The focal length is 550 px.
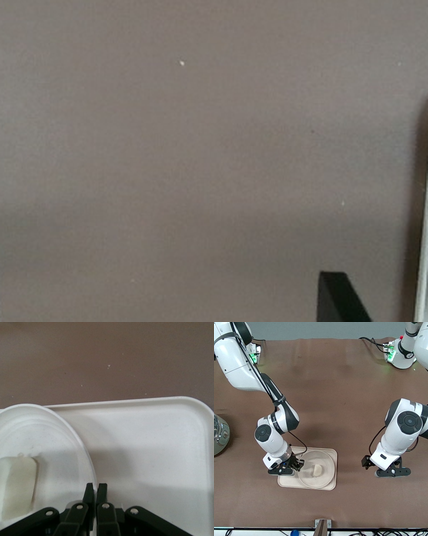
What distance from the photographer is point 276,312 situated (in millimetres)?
365

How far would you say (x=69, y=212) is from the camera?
13.81 inches

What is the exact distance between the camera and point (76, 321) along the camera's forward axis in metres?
0.35

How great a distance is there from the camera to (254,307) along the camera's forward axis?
36.4 cm

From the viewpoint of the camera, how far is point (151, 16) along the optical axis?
34.8 cm

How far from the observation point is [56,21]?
343 mm

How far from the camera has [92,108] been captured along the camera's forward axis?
348mm

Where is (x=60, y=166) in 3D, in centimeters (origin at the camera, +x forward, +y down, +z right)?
(34.9, 0.3, -9.7)

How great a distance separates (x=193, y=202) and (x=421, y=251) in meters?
0.15

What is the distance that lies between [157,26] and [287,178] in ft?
0.42

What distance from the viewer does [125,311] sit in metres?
0.36

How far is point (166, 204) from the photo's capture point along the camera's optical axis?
1.166 ft

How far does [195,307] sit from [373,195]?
134 millimetres

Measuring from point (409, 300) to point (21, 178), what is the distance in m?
0.26

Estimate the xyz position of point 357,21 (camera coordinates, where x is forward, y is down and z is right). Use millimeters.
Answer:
(359, -91, 94)

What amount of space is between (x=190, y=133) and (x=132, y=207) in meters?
0.06

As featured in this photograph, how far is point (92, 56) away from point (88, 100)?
28mm

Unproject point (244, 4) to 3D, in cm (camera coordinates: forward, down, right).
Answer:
(35.2, -10.1, 2.0)
